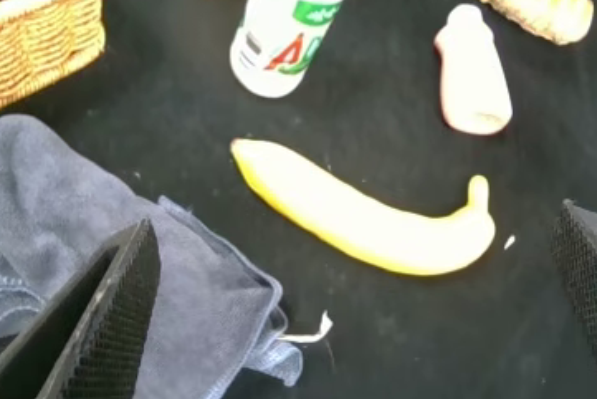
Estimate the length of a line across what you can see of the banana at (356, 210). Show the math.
Physical span ≈ 15.7 cm
Endpoints: (260, 195), (494, 233)
Span in pixels = √((494 − 260)² + (233 − 195)²) = 237 px
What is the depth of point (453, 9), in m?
0.47
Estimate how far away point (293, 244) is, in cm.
32.8
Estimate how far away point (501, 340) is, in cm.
35.3
